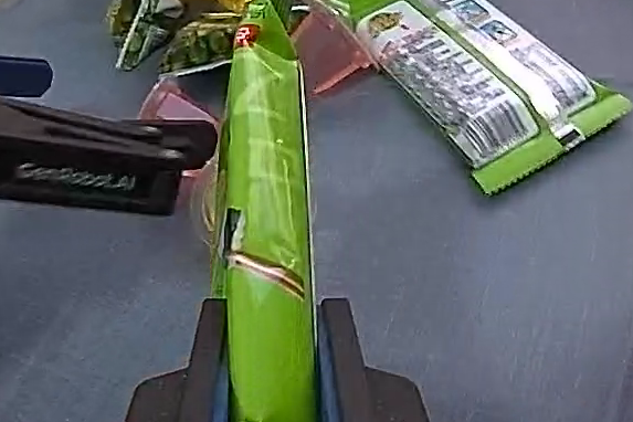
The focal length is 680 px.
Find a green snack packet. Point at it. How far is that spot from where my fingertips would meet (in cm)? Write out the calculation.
Where the fingertips would meet: pixel (273, 332), depth ≈ 12.9 cm
Green snack packet: pixel (265, 202), depth ≈ 11.9 cm
Ahead = object depth - fingertip depth = 11.9 - 12.9 = -1.0 cm
Right of the fingertips ≈ -0.2 cm
Down from the fingertips ≈ -2.7 cm
Distance = sqrt(ahead^2 + right^2 + down^2) = sqrt((-1.0)^2 + (-0.2)^2 + (-2.7)^2) = 2.9 cm
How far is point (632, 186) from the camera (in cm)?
24.3
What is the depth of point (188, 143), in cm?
24.4
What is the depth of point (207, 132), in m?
0.259
